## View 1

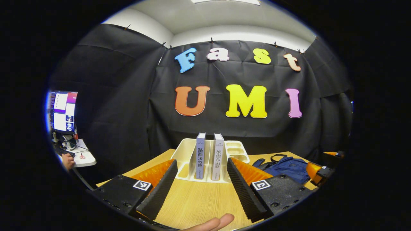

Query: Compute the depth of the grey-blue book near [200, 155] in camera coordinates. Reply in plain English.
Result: The grey-blue book near [200, 155] sits about 387 mm away.
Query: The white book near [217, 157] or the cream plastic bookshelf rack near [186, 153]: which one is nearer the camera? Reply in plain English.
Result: The white book, I think.
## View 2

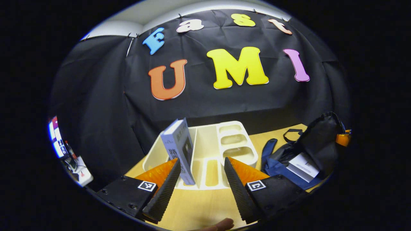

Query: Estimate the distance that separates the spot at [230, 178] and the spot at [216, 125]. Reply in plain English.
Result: Just about 301 mm.
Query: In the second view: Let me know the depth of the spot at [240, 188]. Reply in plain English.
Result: Roughly 63 mm from the viewpoint.
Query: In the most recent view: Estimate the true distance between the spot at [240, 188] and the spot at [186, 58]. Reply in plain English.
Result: They're about 720 mm apart.
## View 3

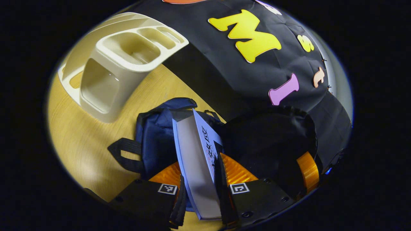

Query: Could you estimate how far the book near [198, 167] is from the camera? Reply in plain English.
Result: The book near [198, 167] sits about 96 mm away.
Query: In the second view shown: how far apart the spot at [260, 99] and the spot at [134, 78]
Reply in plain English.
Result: About 897 mm apart.
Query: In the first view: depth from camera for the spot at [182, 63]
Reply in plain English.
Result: 875 mm or so.
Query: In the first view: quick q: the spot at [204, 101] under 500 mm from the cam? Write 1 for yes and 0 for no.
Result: 0
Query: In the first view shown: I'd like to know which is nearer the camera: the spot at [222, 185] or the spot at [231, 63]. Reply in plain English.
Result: Pretty sure it's the spot at [222, 185].
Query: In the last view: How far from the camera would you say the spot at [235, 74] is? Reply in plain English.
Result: Maybe 449 mm.
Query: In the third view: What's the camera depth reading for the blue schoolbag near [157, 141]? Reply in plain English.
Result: Estimated at 177 mm.
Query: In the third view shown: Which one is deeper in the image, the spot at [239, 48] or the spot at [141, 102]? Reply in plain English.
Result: That would be the spot at [239, 48].
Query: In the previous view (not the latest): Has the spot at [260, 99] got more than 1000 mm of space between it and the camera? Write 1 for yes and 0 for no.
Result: 0
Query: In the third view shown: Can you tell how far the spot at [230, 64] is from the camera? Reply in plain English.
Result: Estimated at 414 mm.
